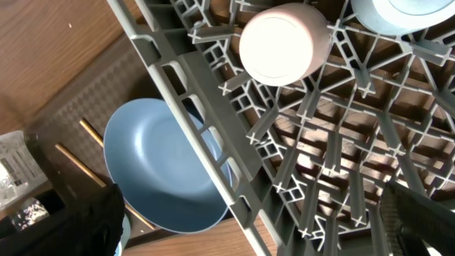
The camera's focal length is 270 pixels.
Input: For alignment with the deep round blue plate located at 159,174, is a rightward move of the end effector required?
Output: no
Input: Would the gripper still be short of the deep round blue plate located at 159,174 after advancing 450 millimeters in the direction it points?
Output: no
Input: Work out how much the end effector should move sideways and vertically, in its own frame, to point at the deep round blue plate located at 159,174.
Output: 140 millimeters left, then 199 millimeters down
